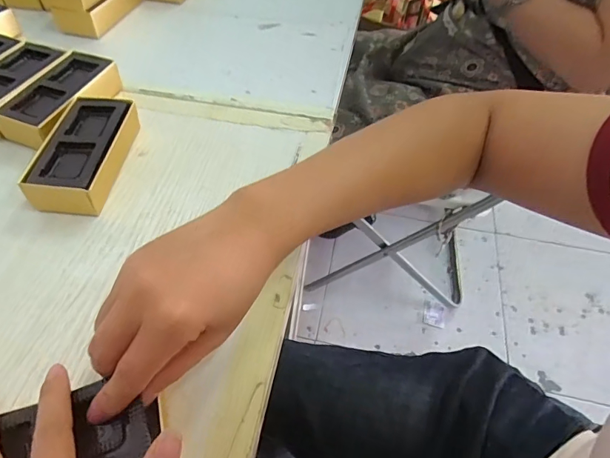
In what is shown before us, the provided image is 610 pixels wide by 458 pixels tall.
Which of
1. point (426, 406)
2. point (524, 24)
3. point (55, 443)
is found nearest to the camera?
point (55, 443)

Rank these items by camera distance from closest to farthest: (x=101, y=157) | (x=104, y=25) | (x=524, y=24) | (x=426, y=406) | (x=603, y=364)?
(x=101, y=157) < (x=426, y=406) < (x=104, y=25) < (x=524, y=24) < (x=603, y=364)

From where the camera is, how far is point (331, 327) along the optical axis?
1086 millimetres

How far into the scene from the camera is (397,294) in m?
1.123

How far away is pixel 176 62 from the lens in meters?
0.480

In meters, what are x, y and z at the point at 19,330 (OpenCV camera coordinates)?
(-0.193, 0.068, 0.272)

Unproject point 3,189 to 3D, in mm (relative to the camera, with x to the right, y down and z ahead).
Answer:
(-260, -34, 347)

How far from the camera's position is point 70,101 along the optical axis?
1.238 feet

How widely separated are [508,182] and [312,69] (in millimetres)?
265

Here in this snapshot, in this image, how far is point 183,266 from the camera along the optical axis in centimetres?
20.0

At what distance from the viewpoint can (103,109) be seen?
37.3 centimetres

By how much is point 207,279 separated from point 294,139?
0.763 ft

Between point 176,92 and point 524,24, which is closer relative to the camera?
point 176,92

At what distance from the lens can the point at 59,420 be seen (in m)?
0.198

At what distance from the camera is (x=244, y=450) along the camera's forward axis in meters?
0.237

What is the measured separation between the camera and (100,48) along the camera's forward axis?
0.494 metres

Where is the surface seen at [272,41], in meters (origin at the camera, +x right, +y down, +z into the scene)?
(-0.041, -0.226, 0.515)

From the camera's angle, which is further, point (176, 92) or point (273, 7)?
point (273, 7)

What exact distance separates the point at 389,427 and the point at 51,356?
12.71 inches

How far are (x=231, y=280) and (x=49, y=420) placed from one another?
0.362ft

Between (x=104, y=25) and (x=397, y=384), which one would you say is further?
(x=104, y=25)

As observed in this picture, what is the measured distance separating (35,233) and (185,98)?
20.3 cm

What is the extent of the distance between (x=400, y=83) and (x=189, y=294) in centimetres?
69.1
